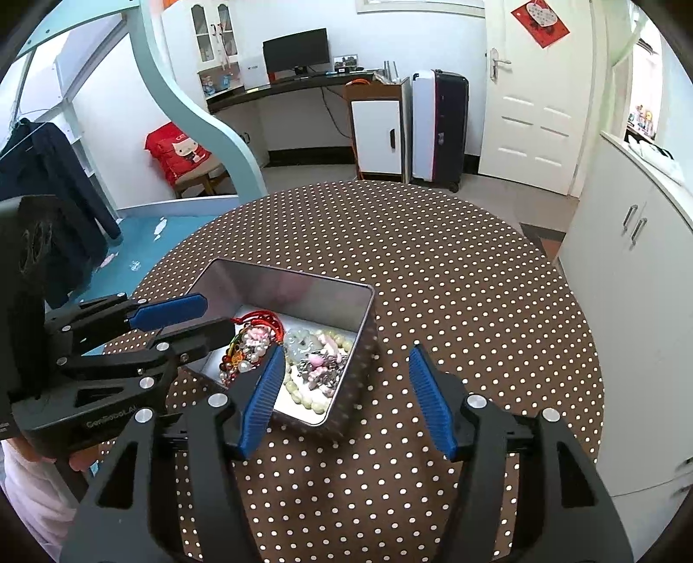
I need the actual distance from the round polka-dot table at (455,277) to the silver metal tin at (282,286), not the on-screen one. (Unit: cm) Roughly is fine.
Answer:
~16 centimeters
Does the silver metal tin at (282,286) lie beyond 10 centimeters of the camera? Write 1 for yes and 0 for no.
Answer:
1
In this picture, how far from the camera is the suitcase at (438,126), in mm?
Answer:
~1301 millimeters
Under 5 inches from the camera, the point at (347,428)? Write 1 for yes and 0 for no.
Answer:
0
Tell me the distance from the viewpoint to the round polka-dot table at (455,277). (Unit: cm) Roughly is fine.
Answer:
~25 centimeters
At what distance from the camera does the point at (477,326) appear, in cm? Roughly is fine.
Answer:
~21 centimeters
